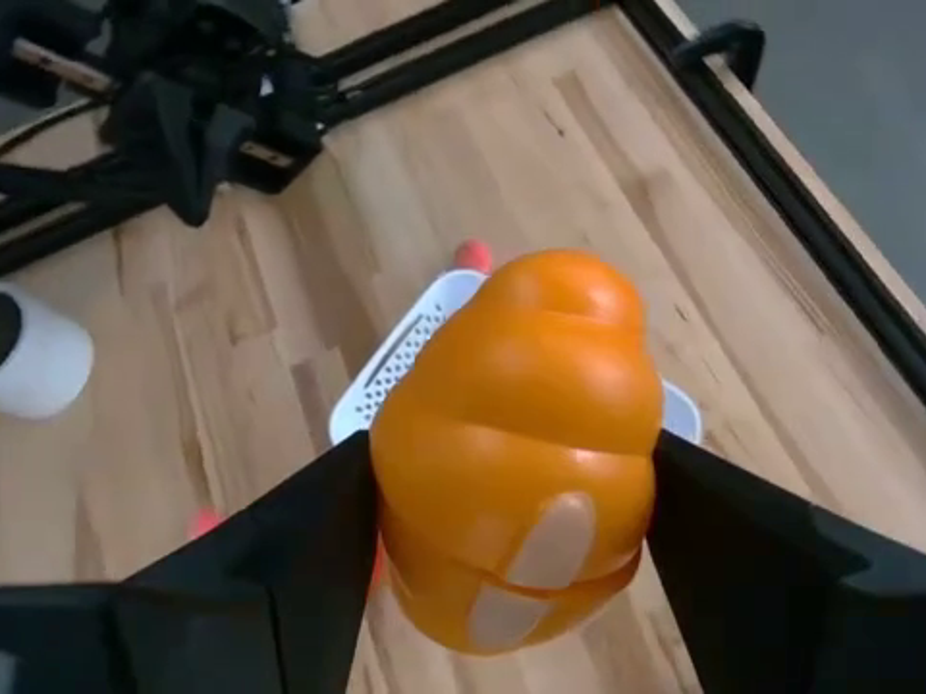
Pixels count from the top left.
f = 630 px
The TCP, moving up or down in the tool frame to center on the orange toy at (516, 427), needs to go 0.7 inches up.
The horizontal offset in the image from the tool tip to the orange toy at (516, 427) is 0.1 inches left.
